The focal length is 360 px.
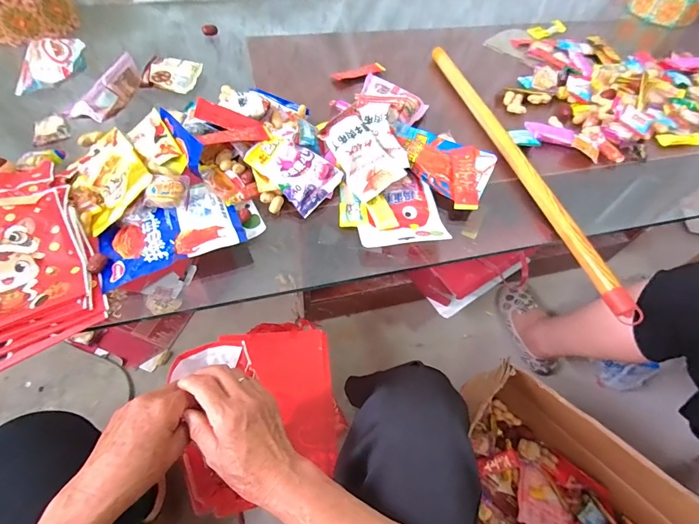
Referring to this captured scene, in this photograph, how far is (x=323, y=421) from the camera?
619 mm

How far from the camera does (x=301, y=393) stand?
64.0cm

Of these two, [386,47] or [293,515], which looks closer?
[293,515]

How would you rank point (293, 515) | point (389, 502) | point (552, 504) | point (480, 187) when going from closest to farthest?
point (293, 515) < point (389, 502) < point (480, 187) < point (552, 504)

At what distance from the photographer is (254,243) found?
941 millimetres

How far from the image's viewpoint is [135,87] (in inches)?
24.32

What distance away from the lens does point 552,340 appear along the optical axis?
815 mm

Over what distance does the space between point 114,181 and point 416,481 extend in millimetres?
519

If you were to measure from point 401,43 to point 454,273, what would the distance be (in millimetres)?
701

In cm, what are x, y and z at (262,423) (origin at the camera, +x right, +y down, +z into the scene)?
(-8.2, 15.3, 34.6)

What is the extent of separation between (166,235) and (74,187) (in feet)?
0.513

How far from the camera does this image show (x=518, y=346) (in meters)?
0.916

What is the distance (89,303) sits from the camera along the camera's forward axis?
417 millimetres

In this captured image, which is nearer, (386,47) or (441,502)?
(441,502)

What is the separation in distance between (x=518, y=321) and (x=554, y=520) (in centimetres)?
41.4

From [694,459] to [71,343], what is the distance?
1411 mm

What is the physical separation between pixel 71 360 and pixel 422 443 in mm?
861

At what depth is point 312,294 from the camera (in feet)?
2.769

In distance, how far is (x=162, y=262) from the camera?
443 millimetres

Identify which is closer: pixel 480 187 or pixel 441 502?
pixel 441 502

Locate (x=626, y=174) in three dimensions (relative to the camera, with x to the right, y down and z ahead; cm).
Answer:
(70.6, -22.2, 92.8)

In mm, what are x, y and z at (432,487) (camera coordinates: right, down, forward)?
(78, 212, 342)

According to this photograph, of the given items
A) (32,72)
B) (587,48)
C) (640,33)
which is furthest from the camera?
(640,33)
